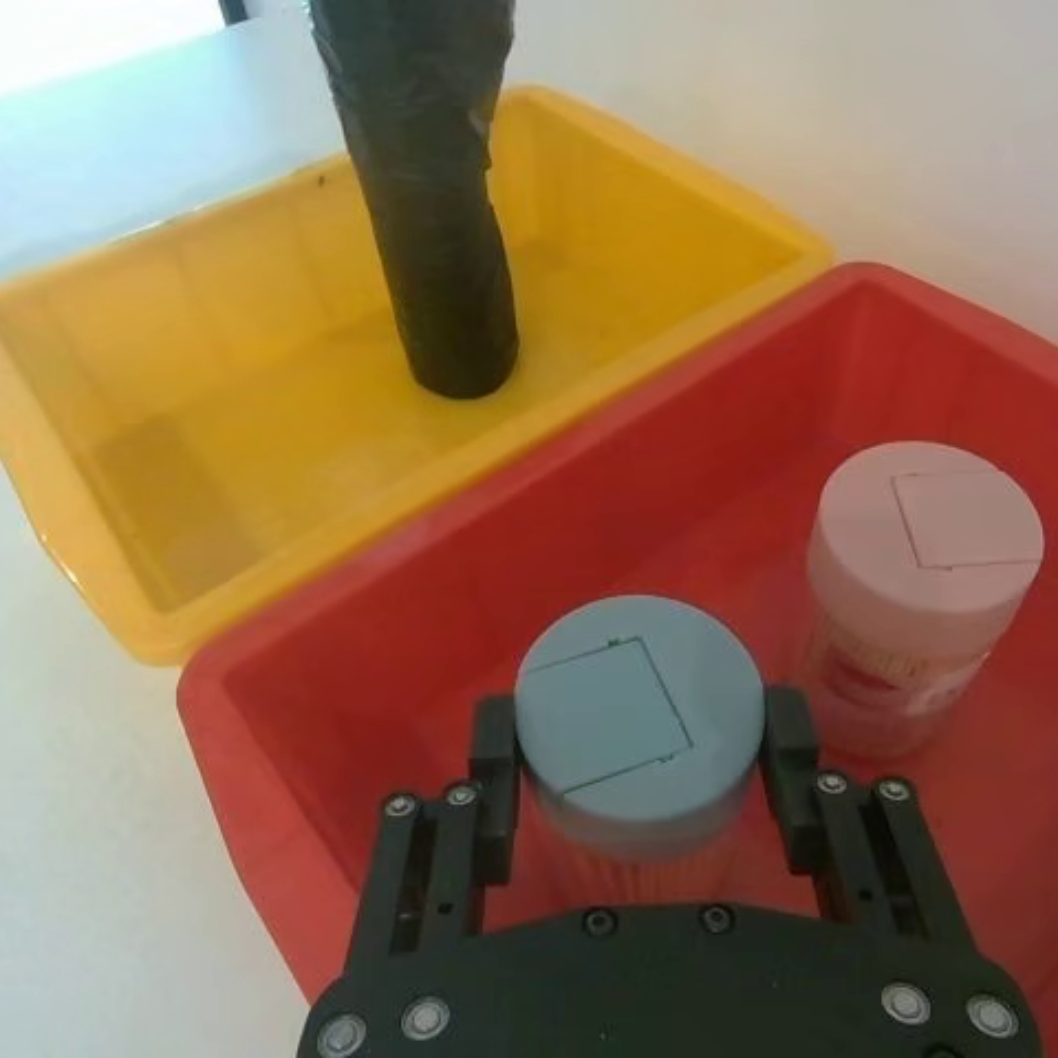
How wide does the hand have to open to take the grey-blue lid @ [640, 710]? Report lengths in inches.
1.8 inches

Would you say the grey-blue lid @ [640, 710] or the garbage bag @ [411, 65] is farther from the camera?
the garbage bag

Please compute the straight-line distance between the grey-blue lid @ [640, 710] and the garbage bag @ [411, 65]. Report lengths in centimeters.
19.2 centimeters

